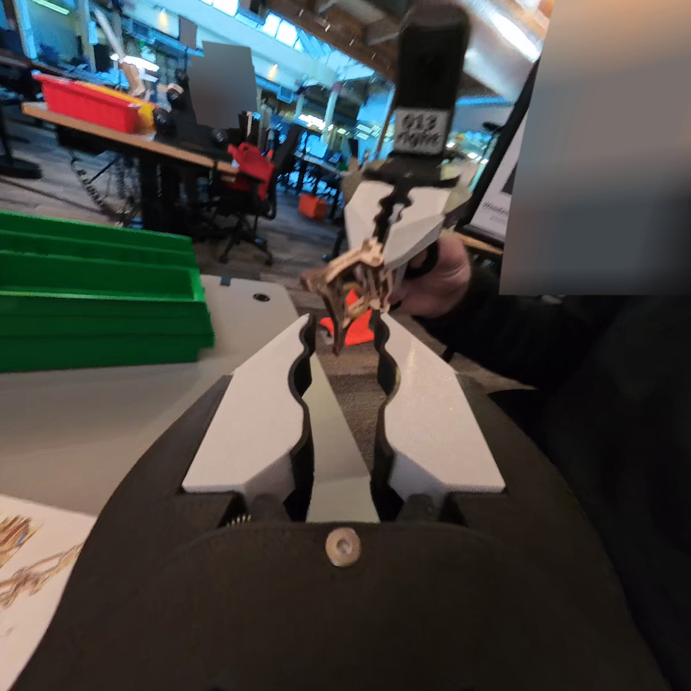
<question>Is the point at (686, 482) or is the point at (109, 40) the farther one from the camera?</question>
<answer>The point at (109, 40).</answer>
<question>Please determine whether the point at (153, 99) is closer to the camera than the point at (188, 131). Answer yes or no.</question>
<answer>No.</answer>
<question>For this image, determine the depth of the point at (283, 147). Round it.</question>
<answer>7 feet.</answer>
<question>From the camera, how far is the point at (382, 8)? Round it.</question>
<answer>10 feet.</answer>
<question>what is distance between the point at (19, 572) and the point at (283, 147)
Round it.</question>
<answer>9 feet.</answer>
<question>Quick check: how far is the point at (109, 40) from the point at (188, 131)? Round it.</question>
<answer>6 feet.</answer>
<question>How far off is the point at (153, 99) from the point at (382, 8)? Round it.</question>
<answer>9 feet.</answer>
